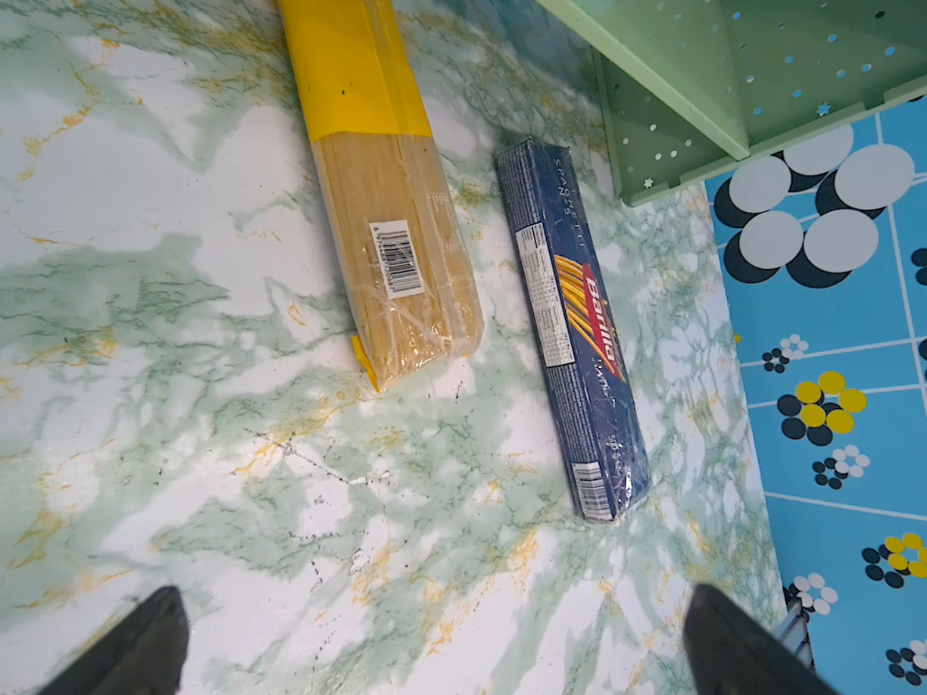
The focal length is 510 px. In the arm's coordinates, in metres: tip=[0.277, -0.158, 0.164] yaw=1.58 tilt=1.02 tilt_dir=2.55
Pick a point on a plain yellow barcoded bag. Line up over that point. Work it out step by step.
Plain yellow barcoded bag: pixel (383, 183)
Where the gripper would land: (166, 551)
Offset right in the picture ≈ 0.073 m
Offset up in the picture ≈ 0.167 m
Picture right, in the arm's axes = (cos(yaw), sin(yaw)) = (cos(1.58), sin(1.58)) = (-0.009, 1.000)
Picture up, in the arm's axes = (-sin(yaw), cos(yaw)) = (-1.000, -0.009)
Move = offset right · picture right + offset up · picture up = 0.073 · (-0.009, 1.000) + 0.167 · (-1.000, -0.009) = (-0.168, 0.071) m
New position = tip + move = (0.277, -0.158) + (-0.168, 0.071) = (0.109, -0.087) m
Length of the move = √((-0.168)² + 0.071²) = 0.182 m
Lined up before the move (within 0.02 m)? 0.182 ≥ 0.02, so no
